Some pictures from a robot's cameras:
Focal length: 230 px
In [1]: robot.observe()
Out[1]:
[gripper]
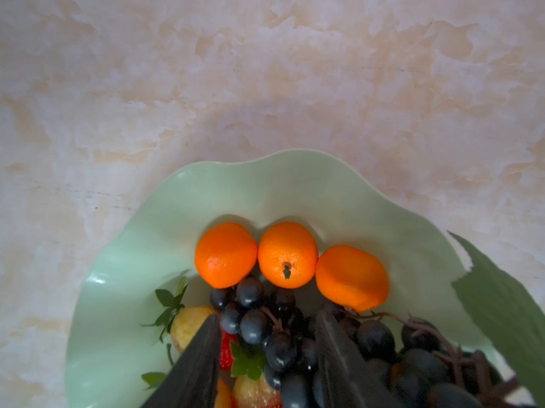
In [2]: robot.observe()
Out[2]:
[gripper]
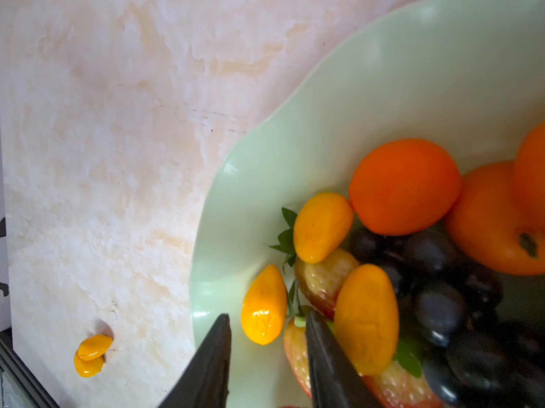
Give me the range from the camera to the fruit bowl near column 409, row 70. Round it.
approx. 7 cm

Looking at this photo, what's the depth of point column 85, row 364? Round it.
approx. 27 cm

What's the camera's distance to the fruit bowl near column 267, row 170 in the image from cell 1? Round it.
approx. 13 cm

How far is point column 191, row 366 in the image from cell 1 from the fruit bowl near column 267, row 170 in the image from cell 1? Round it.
approx. 9 cm

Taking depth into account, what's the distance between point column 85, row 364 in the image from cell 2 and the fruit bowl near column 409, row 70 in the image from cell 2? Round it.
approx. 39 cm

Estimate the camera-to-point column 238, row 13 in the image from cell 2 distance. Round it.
approx. 15 cm

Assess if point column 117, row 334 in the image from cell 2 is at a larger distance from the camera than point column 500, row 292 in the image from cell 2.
yep

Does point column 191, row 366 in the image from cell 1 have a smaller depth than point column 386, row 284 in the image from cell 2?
yep

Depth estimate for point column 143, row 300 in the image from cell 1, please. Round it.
approx. 15 cm

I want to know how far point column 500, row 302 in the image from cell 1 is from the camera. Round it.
approx. 8 cm

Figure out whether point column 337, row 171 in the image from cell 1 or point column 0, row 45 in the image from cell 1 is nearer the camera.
point column 337, row 171 in the image from cell 1

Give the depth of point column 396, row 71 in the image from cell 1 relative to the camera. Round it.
approx. 18 cm

